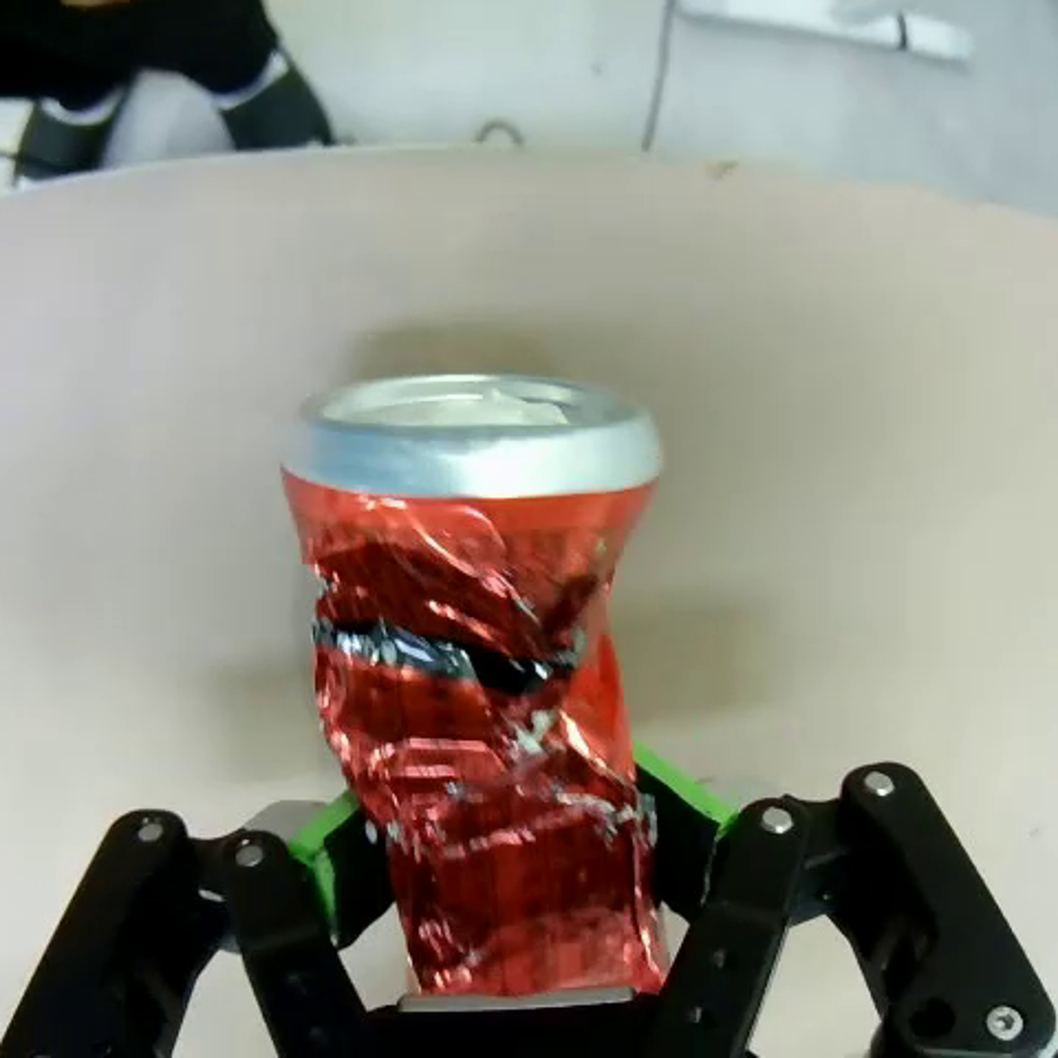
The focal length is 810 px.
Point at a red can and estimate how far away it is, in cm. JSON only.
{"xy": [466, 505], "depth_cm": 9.9}
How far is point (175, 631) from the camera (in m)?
0.146
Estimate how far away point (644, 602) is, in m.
0.156
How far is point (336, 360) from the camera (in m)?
0.134
